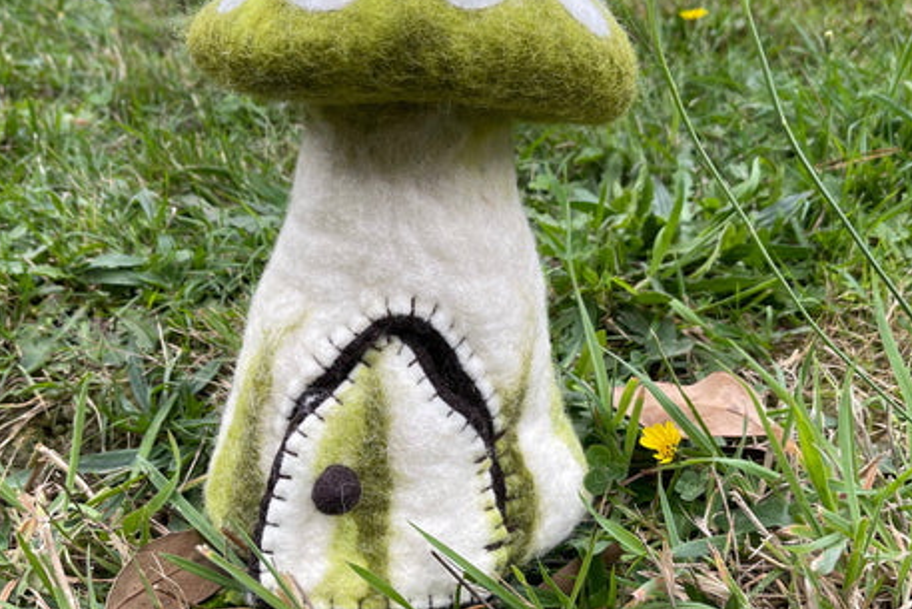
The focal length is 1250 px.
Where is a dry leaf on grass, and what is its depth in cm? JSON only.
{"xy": [705, 406], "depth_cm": 51.1}
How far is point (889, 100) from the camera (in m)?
0.695
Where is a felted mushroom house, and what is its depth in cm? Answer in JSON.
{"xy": [404, 266], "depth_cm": 42.6}
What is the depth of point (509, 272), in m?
0.445
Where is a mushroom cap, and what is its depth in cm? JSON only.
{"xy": [416, 28], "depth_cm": 38.3}
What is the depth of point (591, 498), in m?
0.470
